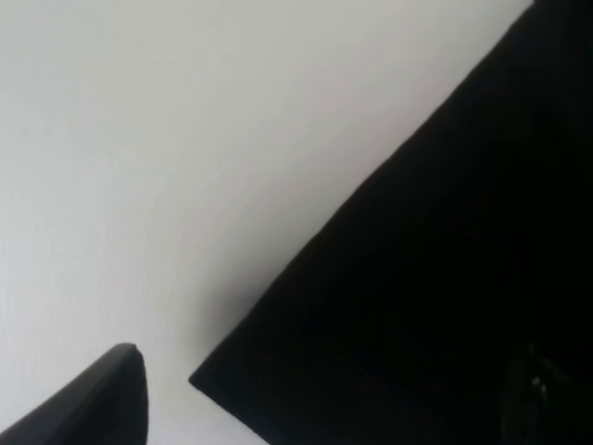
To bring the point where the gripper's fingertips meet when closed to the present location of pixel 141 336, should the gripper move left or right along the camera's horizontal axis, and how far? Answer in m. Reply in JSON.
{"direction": "left", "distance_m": 0.045}

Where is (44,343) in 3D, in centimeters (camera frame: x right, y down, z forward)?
(-6.6, 3.0, 14.7)

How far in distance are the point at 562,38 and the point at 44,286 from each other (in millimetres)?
141

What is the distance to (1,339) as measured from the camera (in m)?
0.15

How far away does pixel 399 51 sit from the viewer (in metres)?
0.14

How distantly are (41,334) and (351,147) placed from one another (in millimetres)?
93

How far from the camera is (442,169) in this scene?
140 mm

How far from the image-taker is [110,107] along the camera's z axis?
13.8cm

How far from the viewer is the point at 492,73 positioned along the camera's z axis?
0.14 m

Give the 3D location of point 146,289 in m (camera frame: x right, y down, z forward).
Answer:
(-0.040, 0.016, 0.146)

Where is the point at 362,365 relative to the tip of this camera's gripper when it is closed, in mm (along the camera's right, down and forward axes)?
(13, 6, 23)

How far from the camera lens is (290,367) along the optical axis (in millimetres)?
149

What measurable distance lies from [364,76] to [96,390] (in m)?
0.09

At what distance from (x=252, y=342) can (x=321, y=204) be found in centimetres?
4.1

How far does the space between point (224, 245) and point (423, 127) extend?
5.9 centimetres

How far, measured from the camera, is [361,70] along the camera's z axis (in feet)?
0.46

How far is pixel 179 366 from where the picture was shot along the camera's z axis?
150 mm

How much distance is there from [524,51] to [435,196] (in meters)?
0.04

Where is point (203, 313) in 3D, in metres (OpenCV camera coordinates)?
(-0.026, 0.023, 0.148)

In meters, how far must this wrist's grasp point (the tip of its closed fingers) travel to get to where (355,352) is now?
0.03

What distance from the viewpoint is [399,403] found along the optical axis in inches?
5.84
